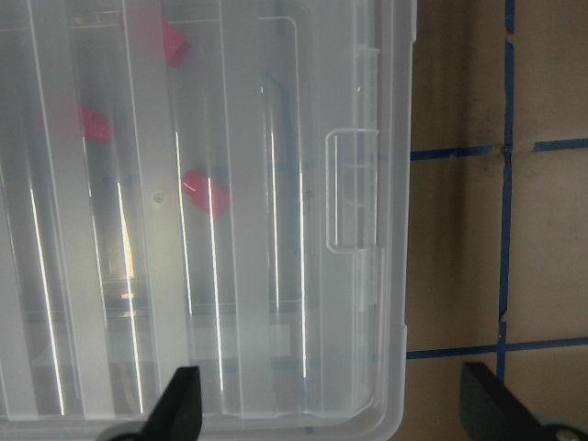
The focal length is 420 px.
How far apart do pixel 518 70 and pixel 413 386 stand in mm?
383

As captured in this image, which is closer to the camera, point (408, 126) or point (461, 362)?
point (408, 126)

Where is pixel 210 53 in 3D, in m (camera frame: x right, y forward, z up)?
(-0.065, 0.309, 0.120)

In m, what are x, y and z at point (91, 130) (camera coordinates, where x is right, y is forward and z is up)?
(-0.154, 0.314, 0.065)

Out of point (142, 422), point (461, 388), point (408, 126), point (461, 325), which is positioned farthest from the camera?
point (461, 325)

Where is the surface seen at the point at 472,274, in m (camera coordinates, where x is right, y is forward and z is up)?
(0.202, 0.495, -0.066)

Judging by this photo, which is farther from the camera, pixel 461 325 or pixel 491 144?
pixel 461 325

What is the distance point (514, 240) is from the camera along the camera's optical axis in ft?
1.60

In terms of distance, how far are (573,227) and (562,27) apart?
0.22 m

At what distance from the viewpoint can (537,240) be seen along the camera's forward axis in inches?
19.22

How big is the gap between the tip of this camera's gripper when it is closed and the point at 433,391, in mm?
425

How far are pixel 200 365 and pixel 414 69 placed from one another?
1.174 ft

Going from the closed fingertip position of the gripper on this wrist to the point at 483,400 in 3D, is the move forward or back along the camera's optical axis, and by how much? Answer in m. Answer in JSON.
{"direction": "back", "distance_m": 0.033}

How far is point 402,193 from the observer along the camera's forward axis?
0.29 m

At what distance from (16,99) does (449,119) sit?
0.40 meters

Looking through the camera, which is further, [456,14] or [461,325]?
[461,325]

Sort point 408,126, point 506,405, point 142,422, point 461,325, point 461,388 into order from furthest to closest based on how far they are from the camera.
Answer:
point 461,325 → point 142,422 → point 408,126 → point 461,388 → point 506,405

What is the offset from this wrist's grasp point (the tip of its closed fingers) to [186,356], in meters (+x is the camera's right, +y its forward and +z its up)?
(-0.099, 0.174, -0.049)

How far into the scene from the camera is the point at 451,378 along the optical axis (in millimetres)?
520

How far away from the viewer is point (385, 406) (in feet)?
1.07

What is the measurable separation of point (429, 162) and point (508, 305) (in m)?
0.20

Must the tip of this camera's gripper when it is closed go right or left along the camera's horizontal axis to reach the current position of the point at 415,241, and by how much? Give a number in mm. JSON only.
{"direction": "right", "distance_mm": 122}

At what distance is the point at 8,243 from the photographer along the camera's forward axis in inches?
12.76

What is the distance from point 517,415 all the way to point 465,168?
0.40 m

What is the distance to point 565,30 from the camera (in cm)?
44.4

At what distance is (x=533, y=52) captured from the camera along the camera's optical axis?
0.45 meters

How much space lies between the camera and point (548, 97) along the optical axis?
457 millimetres
